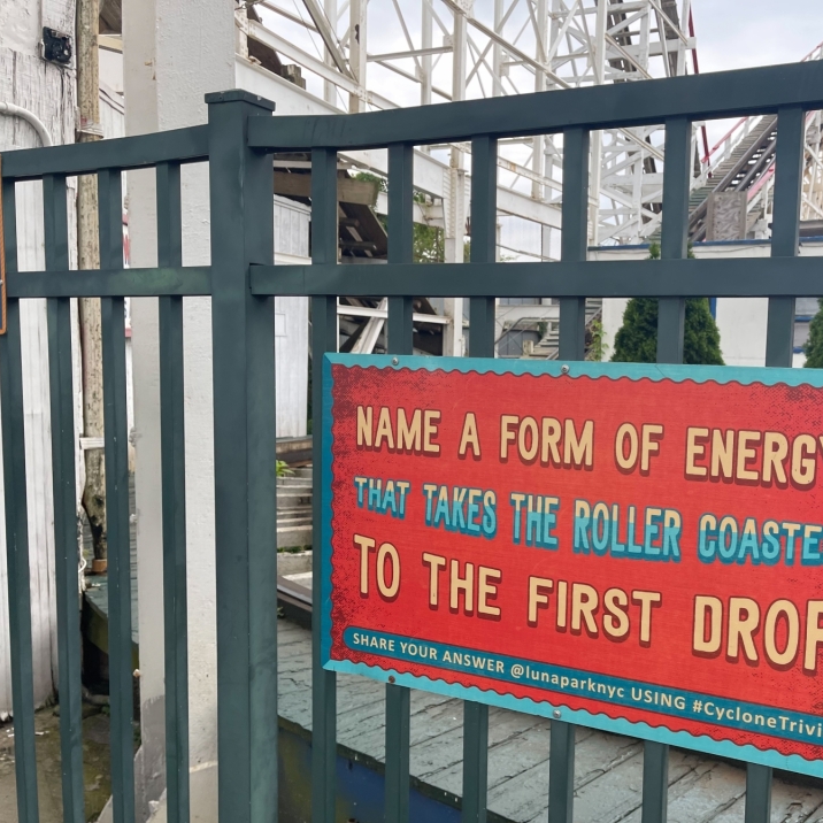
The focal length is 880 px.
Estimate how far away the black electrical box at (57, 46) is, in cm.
379.7
